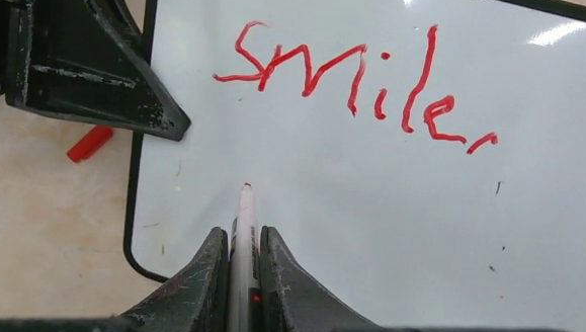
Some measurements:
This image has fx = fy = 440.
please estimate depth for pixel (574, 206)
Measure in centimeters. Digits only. 22.3
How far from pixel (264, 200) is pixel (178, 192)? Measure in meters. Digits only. 0.051
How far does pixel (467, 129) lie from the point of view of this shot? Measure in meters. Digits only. 0.215
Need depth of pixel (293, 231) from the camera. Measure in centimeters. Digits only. 25.0
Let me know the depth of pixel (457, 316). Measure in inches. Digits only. 10.2
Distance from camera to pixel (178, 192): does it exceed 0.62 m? no
